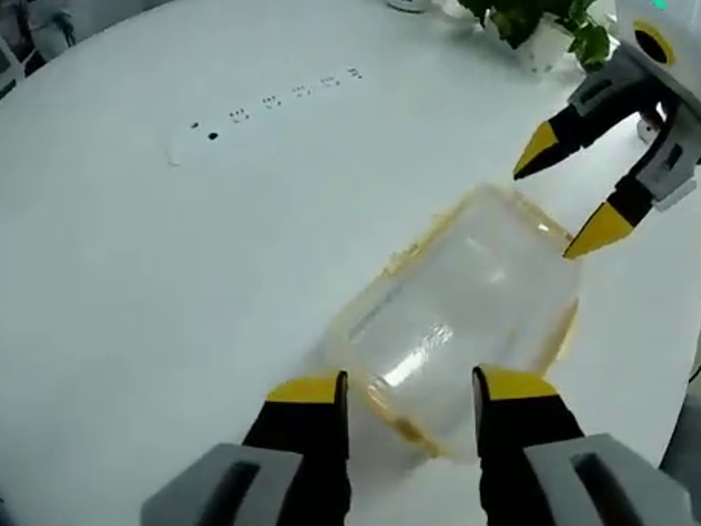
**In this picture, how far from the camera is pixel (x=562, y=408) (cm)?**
6.7

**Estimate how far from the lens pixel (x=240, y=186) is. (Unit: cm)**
28.3

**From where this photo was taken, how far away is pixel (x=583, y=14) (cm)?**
32.5

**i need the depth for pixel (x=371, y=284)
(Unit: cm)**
25.1

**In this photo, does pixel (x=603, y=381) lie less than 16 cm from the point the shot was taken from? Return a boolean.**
False

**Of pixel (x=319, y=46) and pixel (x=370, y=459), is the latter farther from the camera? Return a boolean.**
False

